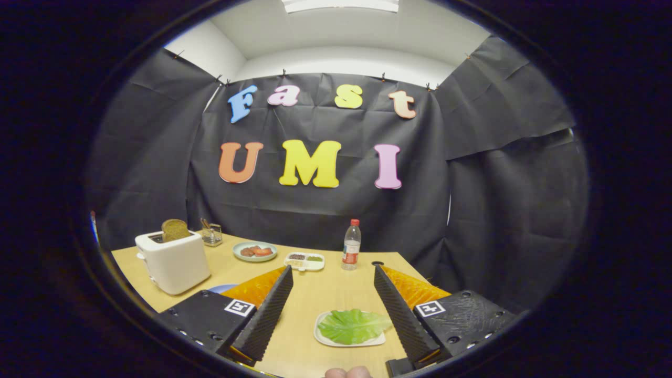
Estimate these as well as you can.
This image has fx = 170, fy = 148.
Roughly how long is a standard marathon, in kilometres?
About 42 kilometres

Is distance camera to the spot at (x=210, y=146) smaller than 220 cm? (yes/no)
yes

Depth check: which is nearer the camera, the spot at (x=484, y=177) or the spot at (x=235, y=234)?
the spot at (x=484, y=177)

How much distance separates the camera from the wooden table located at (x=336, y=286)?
47.3 cm

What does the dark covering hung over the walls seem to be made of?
Black fabric

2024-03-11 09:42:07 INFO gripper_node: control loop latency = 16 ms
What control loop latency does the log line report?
16 ms

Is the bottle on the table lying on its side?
No, the bottle is standing upright.

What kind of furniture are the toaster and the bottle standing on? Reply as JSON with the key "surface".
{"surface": "table"}

